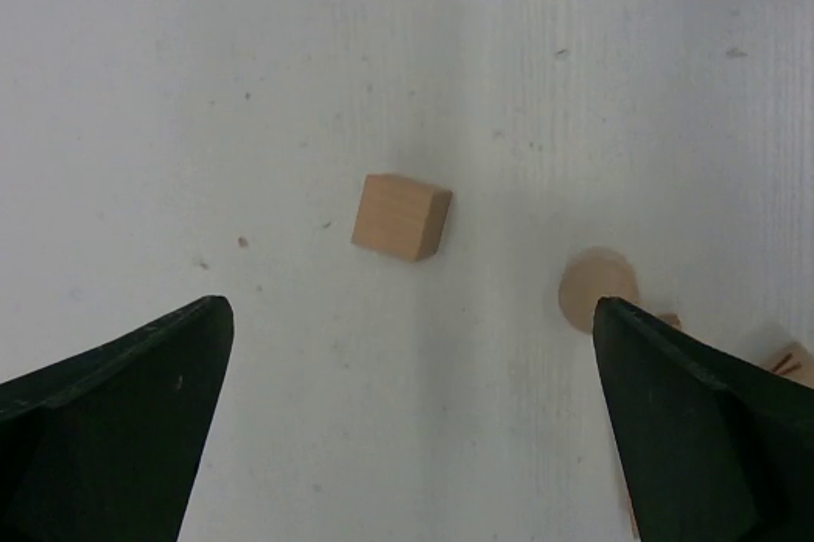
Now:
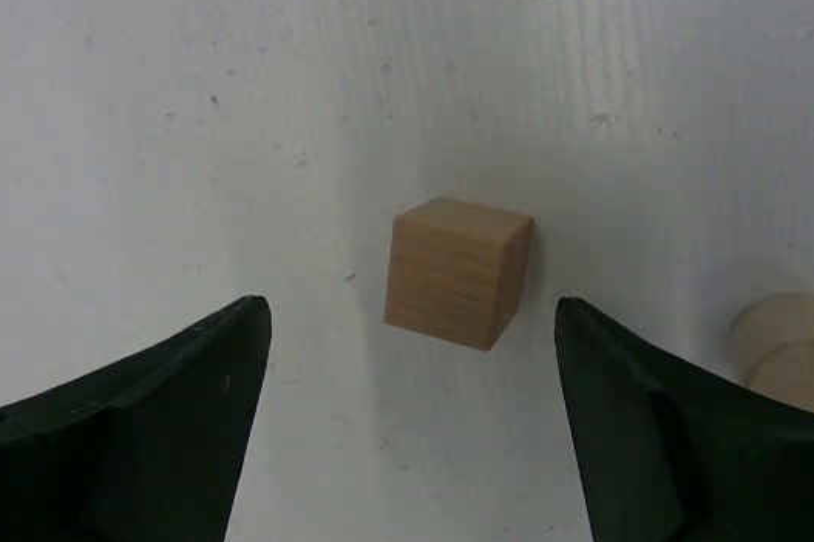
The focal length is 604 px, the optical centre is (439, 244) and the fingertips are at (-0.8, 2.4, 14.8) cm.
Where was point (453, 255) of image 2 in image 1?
[400, 200]
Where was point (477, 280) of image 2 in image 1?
[412, 217]
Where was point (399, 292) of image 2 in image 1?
[362, 221]
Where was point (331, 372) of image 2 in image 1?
[303, 291]
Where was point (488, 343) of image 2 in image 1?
[416, 257]
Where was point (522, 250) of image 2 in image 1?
[444, 208]
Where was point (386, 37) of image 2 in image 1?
[372, 69]
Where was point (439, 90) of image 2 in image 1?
[402, 105]
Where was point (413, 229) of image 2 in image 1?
[378, 182]
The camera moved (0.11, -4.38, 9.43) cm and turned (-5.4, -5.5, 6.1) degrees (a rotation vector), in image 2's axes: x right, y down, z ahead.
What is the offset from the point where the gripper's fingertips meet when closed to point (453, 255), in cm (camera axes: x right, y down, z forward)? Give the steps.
Same point in image 1: (400, 200)
Lens distortion: small
With the camera's turn undone = (400, 200) rotated by (5.4, 5.5, -6.1) degrees = (450, 144)
Disparity in y = 144 - 255 = -111 px
Pixels from centre = 144 - 244 = -100 px
Depth = (focal length * move down - pixels from centre * move ahead) / disparity = (604 * (-4.38) - (-100) * 9.43) / (-111) = (-2645.52 - (-943)) / (-111) = -1702.52 / (-111) = 15.3 cm
Right of the camera = (x - centre x) * depth / focal length = (453 - 439) * 15.3 / 604 = 0.4 cm
Down from the camera = (y - centre y) * depth / focal length = (255 - 244) * 15.3 / 604 = 0.3 cm
From the fingertips = (right, down, depth) - fingertips = (0.4, 0.3, 15.3) - (-0.8, 2.4, 14.8) = (1.2, -2.1, 0.5) cm
Between the fingers? no
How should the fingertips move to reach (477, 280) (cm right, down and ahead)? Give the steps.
Same point in image 1: (412, 217)
Lens distortion: small
With the camera's turn undone = (412, 217) rotated by (5.4, 5.5, -6.1) degrees = (464, 160)
Disparity in y = 160 - 280 = -120 px
Pixels from centre = 160 - 244 = -84 px
Depth = (focal length * move down - pixels from centre * move ahead) / disparity = (604 * (-4.38) - (-84) * 9.43) / (-120) = (-2645.52 - (-792.12)) / (-120) = -1853.4 / (-120) = 15.4 cm
Right of the camera = (x - centre x) * depth / focal length = (477 - 439) * 15.4 / 604 = 1.0 cm
Down from the camera = (y - centre y) * depth / focal length = (280 - 244) * 15.4 / 604 = 0.9 cm
From the fingertips = (right, down, depth) - fingertips = (1.0, 0.9, 15.4) - (-0.8, 2.4, 14.8) = (1.8, -1.5, 0.6) cm
Between the fingers? no
